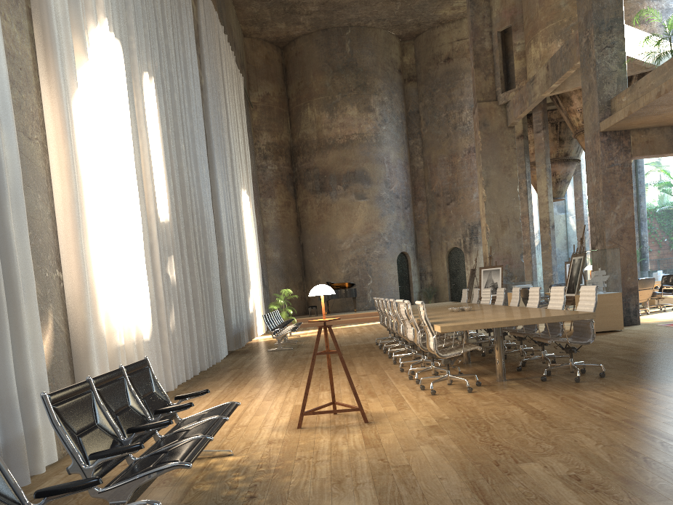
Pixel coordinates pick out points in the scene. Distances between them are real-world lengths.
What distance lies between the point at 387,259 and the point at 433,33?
9.42 meters

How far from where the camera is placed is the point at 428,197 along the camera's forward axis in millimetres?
28062

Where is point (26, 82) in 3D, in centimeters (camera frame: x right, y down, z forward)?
(-264, -143, 575)

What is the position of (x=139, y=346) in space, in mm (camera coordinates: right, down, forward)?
(-2258, 1083, 7297)

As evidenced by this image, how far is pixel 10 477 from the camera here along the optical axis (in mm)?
2516

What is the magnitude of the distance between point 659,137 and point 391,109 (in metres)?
15.3

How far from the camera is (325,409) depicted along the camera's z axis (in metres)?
6.48

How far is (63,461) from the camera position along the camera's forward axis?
17.0ft

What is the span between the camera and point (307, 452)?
474 cm

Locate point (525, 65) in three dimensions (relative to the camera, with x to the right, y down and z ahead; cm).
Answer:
(544, -530, 1916)

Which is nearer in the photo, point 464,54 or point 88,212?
point 88,212

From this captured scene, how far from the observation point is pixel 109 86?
749 centimetres

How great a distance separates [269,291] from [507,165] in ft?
36.1

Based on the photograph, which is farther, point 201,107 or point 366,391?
point 201,107

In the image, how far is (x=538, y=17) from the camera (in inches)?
681

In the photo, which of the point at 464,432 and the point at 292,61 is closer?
the point at 464,432

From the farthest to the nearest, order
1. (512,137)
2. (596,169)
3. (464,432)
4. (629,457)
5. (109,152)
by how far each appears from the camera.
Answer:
(512,137)
(596,169)
(109,152)
(464,432)
(629,457)

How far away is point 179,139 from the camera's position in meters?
10.8

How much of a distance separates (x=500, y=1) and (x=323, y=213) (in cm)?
1041

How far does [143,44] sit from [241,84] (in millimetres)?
13179

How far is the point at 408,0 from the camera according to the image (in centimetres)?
2484

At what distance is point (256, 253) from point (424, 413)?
604 inches

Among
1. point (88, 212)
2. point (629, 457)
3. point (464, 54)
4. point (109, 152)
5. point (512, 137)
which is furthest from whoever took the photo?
point (464, 54)
